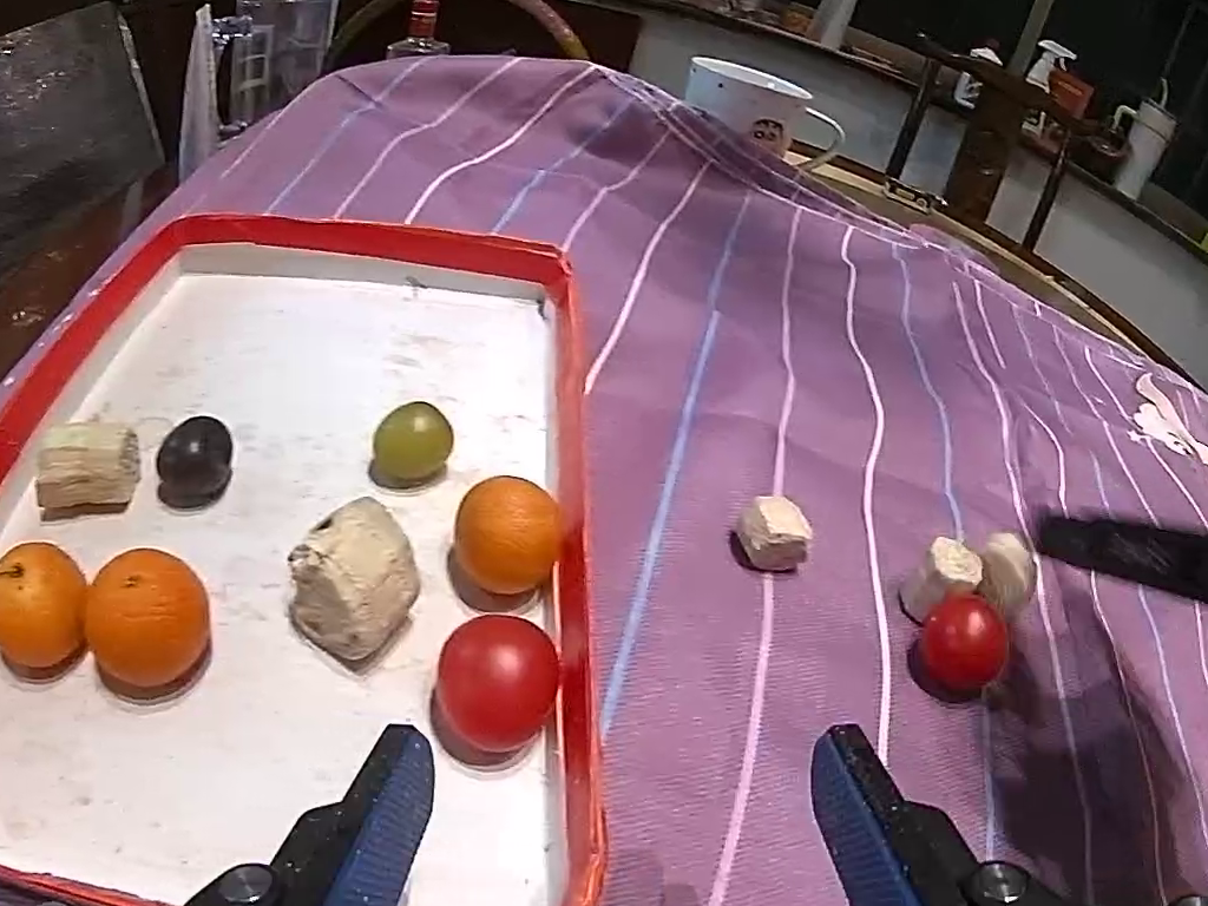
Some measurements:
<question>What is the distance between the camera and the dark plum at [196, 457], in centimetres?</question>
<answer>Approximately 19.8 cm</answer>
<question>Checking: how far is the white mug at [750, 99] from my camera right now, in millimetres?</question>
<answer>Approximately 468 mm</answer>
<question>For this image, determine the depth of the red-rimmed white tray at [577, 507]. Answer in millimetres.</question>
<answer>Approximately 213 mm</answer>
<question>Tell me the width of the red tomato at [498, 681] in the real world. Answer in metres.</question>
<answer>Approximately 0.029 m</answer>
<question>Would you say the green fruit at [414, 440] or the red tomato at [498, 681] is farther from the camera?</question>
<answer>The green fruit</answer>
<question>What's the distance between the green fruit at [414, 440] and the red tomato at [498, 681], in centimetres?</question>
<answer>Approximately 9.6 cm</answer>
